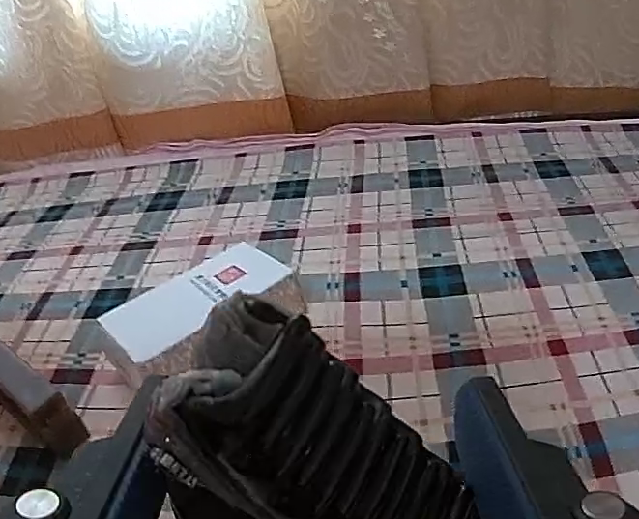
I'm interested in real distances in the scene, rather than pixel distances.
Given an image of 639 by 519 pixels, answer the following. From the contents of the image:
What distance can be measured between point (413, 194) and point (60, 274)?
0.212m

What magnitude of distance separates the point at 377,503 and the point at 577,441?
0.130 metres

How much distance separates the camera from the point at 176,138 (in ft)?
1.492

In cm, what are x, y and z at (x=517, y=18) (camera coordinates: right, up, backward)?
(14.5, 17.4, -39.2)

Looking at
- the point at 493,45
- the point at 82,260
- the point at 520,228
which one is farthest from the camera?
the point at 493,45

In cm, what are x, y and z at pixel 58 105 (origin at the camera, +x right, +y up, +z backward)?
(-21.2, 12.3, -43.8)

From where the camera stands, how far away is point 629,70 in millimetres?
415

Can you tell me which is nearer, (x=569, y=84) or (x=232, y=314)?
(x=232, y=314)

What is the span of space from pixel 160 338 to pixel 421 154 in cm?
23.6

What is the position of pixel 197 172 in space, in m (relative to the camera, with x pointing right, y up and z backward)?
(-0.085, 0.061, -0.409)

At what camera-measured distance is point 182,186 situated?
1.291 feet

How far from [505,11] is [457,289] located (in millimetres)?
238

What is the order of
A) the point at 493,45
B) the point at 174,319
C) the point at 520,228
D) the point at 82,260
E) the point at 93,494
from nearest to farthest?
the point at 93,494, the point at 174,319, the point at 520,228, the point at 82,260, the point at 493,45

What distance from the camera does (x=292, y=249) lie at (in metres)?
0.313

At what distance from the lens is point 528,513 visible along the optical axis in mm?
73

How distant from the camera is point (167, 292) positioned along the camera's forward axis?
24.4cm

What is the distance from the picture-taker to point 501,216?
316mm

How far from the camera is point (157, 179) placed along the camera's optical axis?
1.336 ft

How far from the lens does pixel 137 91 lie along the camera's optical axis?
0.433m

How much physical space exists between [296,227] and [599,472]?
211mm

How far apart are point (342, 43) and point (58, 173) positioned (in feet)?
0.798

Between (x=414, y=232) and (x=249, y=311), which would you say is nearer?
(x=249, y=311)
